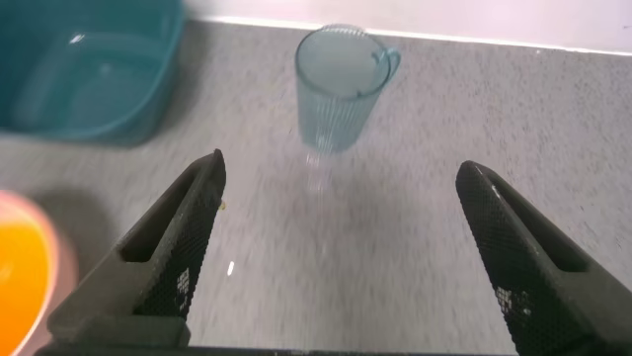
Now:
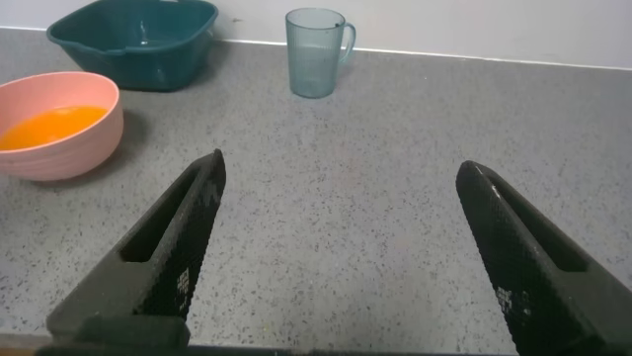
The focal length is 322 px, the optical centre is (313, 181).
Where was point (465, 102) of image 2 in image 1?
[534, 150]
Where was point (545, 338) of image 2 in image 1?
on the gripper
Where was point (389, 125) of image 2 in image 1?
[435, 205]
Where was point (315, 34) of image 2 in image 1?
[346, 104]
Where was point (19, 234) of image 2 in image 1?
out of view
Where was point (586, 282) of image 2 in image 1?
on the gripper
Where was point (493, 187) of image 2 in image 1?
on the gripper
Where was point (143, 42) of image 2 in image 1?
[79, 38]
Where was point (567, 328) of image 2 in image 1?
on the gripper
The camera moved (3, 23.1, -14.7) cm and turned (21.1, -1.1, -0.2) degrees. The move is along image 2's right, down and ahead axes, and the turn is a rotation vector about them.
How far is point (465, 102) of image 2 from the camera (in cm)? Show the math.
Same point in image 1: (534, 150)
Lens distortion: small
Corrected for the turn = (534, 150) rotated by (-21.1, 1.1, 0.2) degrees = (551, 272)
Disparity in y = 272 - 102 = 170 px
Pixels from centre = 272 - 181 = 91 px
Depth = (focal length × move down - pixels from centre × move ahead) / disparity = (322 × 23.1 - 91 × (-14.7)) / 170 = (7438.2 - (-1337.7)) / 170 = 8775.9 / 170 = 51.6 cm
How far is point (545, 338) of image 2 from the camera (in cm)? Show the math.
Same point in image 1: it moves with the camera, so can't triangulate
Depth by eye ≈ 7.3 cm
